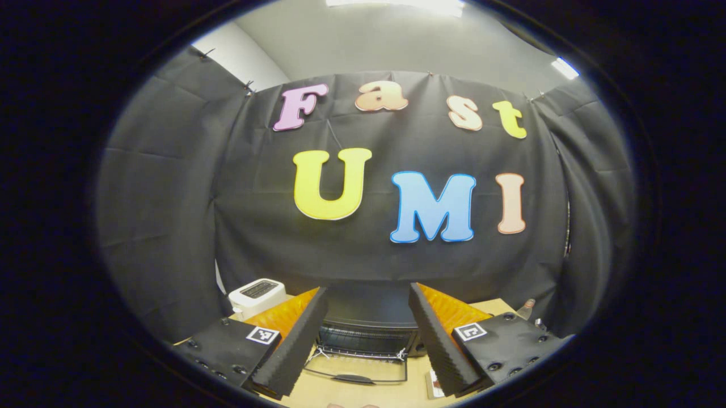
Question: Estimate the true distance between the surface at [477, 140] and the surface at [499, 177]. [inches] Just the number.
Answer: 8.4

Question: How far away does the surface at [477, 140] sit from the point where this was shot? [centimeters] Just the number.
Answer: 66.3

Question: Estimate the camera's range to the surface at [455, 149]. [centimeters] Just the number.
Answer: 67.9

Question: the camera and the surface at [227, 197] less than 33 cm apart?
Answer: No

